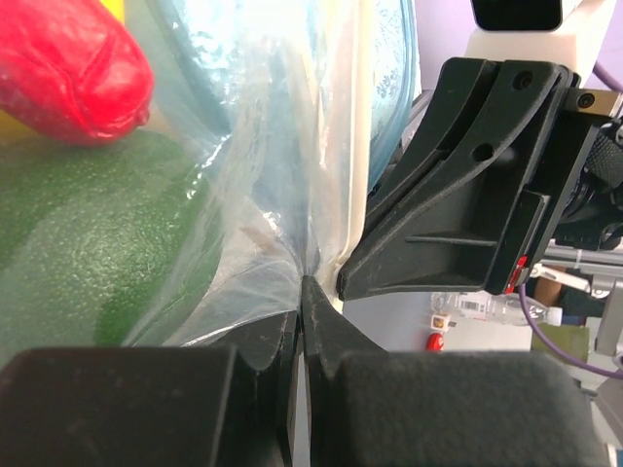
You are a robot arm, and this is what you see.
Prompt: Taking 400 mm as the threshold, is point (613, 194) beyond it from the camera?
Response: No.

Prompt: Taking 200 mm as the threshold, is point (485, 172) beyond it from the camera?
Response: No.

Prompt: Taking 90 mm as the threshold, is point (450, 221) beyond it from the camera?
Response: Yes.

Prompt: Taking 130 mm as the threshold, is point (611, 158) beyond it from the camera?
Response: Yes.

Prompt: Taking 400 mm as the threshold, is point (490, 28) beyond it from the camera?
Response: No.

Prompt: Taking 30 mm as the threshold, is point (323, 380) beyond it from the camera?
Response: Yes.

